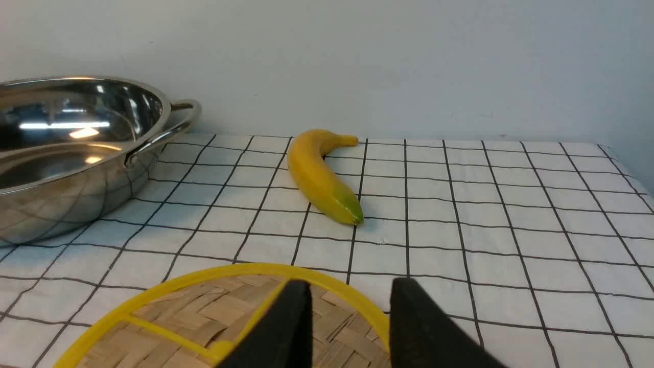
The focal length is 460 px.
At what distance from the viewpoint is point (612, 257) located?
1.275ft

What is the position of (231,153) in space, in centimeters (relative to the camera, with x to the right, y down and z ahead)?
(-12.4, -4.6, 54.3)

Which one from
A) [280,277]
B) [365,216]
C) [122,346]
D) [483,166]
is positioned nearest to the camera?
[122,346]

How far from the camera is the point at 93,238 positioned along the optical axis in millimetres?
406

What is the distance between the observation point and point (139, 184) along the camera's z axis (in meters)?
0.459

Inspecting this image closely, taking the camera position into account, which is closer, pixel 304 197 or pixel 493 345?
pixel 493 345

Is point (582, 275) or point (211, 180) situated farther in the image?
point (211, 180)

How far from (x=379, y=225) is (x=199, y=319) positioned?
186 mm

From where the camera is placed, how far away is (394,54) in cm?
51.8

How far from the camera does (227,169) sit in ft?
1.675

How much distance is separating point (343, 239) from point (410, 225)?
0.212ft

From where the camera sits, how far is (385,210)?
0.445 m

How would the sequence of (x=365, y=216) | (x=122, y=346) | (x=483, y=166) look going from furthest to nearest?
1. (x=483, y=166)
2. (x=365, y=216)
3. (x=122, y=346)

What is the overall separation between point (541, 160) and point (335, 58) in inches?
10.31

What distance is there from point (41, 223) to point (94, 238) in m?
0.042

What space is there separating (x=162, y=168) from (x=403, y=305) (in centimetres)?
46.2

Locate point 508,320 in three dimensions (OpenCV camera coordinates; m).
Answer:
(0.122, 0.091, 0.331)

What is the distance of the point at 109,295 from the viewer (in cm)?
35.0

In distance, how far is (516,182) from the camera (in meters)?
0.490

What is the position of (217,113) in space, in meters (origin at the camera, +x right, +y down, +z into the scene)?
(-0.148, -0.098, 0.574)

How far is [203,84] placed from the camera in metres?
0.554

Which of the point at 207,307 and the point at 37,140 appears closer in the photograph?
the point at 207,307

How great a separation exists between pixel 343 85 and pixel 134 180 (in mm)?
250
